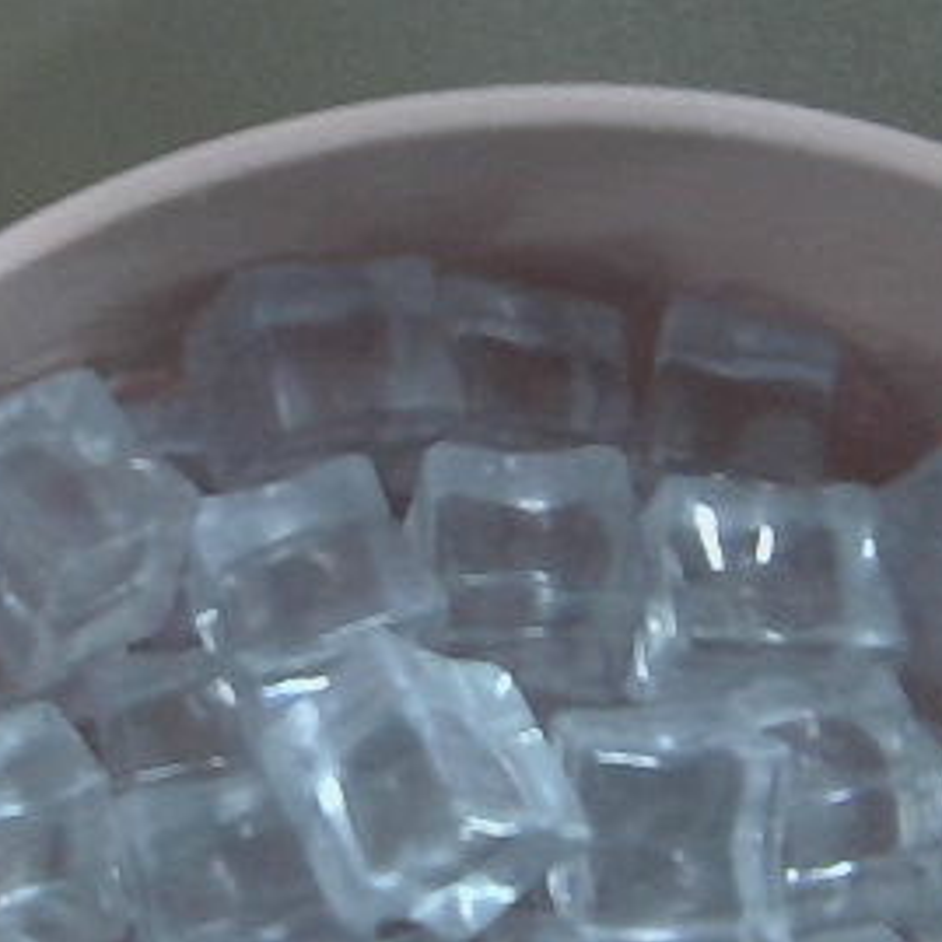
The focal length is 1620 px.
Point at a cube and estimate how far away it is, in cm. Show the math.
Location: (407, 761)
Opposite edges: (351, 648), (489, 924)
Size in pixels = sqrt((489 - 351)^2 + (924 - 648)^2) = 309 px
Actual size ≈ 3.2 cm
Depth = focal length * actual size / size in pixels = 1620 * 3.2 / 309 = 16.8 cm
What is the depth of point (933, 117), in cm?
23.7
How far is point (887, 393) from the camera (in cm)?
18.3
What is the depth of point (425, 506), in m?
0.180
